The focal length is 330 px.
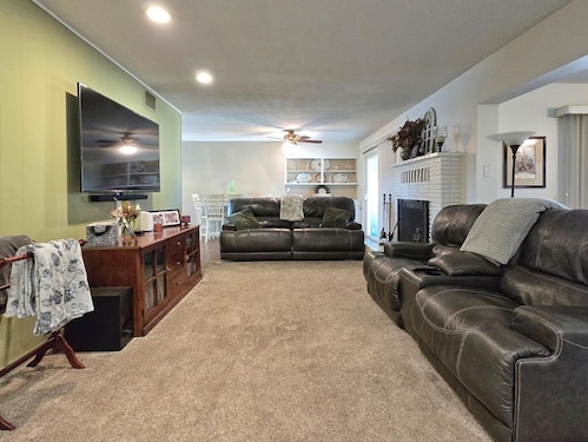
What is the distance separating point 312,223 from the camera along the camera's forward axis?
19.2 feet

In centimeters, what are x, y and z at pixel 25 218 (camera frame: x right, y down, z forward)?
(-177, -2, 215)

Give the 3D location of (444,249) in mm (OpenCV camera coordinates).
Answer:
(1346, 241, 2968)

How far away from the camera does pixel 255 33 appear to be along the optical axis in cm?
265

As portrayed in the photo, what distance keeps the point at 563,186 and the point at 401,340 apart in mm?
3368

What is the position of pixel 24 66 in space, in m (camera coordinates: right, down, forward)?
(-1.78, -1.02, 2.08)

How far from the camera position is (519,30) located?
104 inches

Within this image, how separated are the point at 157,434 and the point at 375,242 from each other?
6231mm

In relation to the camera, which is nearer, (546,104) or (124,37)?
(124,37)

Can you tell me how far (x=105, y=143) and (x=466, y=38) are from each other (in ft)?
10.8

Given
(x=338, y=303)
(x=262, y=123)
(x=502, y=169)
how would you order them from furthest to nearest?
(x=262, y=123), (x=502, y=169), (x=338, y=303)

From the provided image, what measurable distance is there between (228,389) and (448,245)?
2.23 m

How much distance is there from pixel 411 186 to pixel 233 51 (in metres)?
3.27

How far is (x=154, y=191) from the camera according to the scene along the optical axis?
395 centimetres

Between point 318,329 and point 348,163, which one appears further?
point 348,163

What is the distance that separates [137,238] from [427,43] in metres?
3.14

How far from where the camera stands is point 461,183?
12.7ft

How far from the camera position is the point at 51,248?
5.94 feet

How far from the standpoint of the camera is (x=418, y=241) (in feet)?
15.3

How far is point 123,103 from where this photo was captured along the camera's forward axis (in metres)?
3.44

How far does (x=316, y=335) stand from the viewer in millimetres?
2551

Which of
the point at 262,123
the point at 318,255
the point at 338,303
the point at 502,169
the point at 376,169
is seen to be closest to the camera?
the point at 338,303

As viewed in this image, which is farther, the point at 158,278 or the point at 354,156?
the point at 354,156
